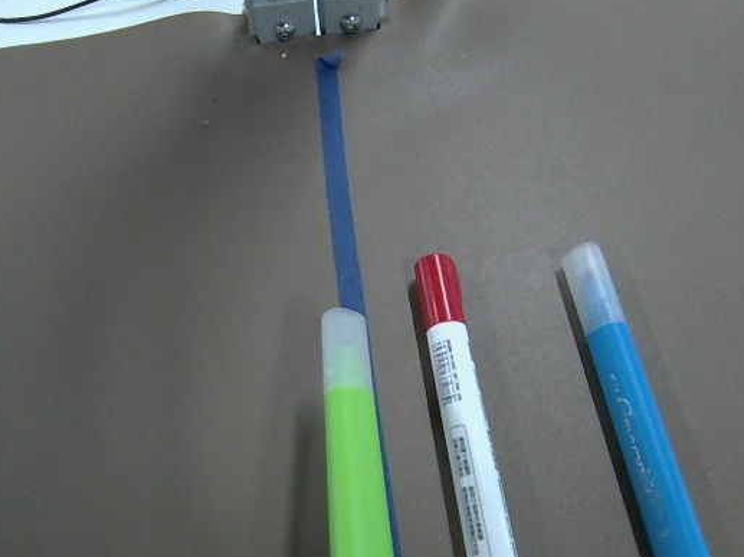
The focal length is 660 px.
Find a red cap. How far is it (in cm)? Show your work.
Location: (435, 271)
Opposite edges: (419, 293), (459, 286)
Apparent size = √((459 − 419)² + (293 − 286)²) = 41 px
Real size ≈ 1.5 cm
Depth = focal length × real size / apparent size = 660 × 1.5 / 41 = 24.1 cm
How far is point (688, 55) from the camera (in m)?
0.316
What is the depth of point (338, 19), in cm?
32.7
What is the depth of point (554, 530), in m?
0.221
